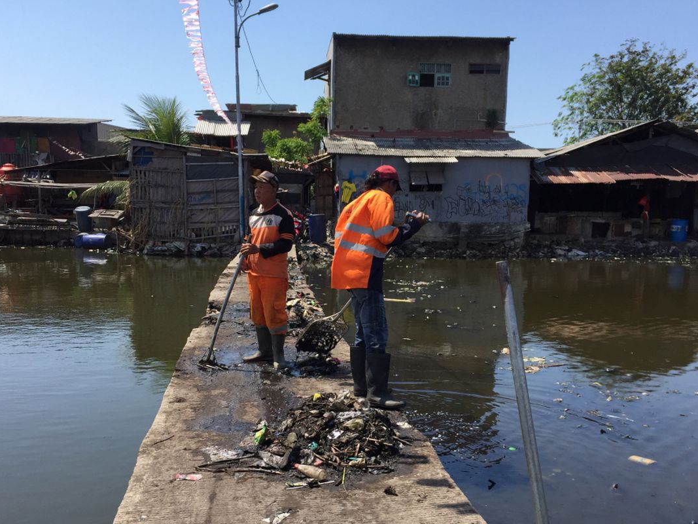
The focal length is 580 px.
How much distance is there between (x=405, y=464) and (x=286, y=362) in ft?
6.59

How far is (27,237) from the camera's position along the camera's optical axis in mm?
17523

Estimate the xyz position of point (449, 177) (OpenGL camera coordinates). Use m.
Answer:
(2.97, 2.50, -17.32)

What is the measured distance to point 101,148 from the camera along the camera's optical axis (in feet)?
88.5

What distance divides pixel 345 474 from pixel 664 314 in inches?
316

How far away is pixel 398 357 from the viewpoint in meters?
6.65

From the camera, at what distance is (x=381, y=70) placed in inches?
726

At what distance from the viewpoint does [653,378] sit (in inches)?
241

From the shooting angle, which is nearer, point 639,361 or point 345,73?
point 639,361

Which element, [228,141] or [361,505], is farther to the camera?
[228,141]

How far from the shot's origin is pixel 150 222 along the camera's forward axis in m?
16.6

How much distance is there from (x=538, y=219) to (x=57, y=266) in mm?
14082

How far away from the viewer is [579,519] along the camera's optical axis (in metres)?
3.48

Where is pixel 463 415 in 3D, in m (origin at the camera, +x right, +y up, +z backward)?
(0.97, -1.30, -4.94)

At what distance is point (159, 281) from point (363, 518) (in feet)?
33.3

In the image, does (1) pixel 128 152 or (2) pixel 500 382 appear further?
(1) pixel 128 152

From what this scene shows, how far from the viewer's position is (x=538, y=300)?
10.4 m

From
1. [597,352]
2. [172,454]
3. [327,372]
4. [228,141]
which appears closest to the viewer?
[172,454]

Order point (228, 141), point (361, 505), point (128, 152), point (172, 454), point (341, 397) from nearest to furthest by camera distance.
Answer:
1. point (361, 505)
2. point (172, 454)
3. point (341, 397)
4. point (128, 152)
5. point (228, 141)

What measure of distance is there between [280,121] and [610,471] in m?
23.4

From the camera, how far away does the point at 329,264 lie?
15009 mm

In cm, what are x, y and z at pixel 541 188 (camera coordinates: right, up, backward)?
(647, 248, -1967)

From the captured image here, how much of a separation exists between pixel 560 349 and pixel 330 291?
4814 mm
